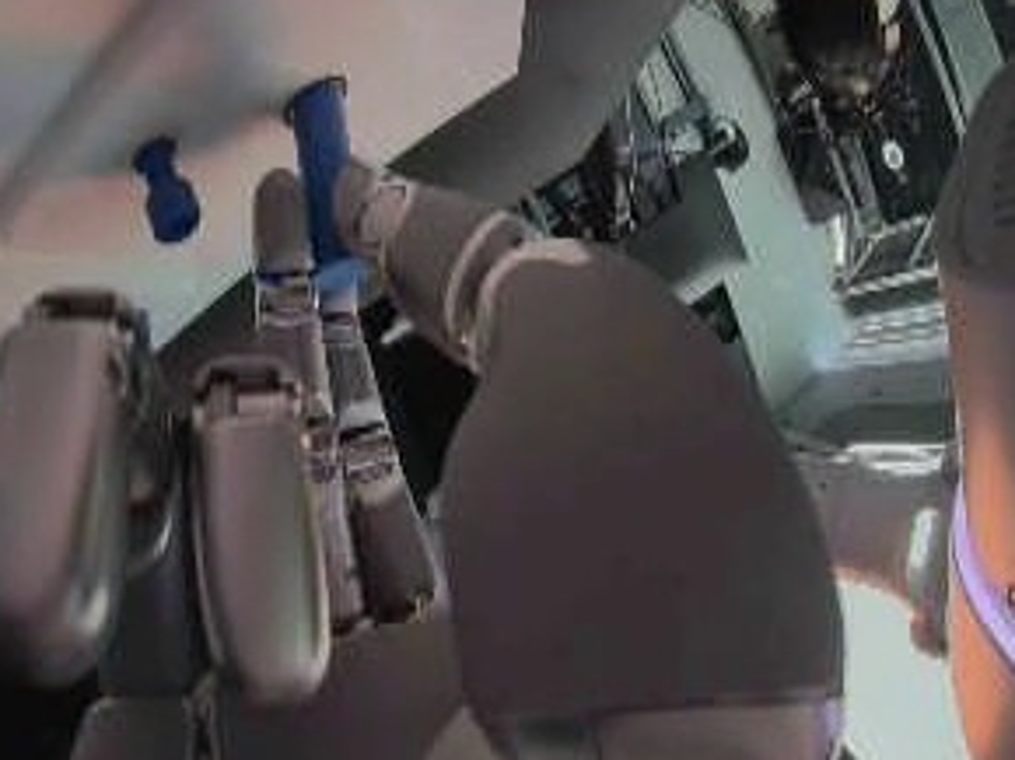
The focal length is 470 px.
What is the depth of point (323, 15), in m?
0.111
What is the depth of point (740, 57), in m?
2.490
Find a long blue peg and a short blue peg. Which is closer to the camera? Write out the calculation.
Long blue peg: pixel (320, 166), depth ≈ 12.5 cm
Short blue peg: pixel (166, 187), depth ≈ 10.1 cm
Compare the depths: 10.1 < 12.5
Answer: short blue peg
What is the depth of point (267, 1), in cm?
9.3
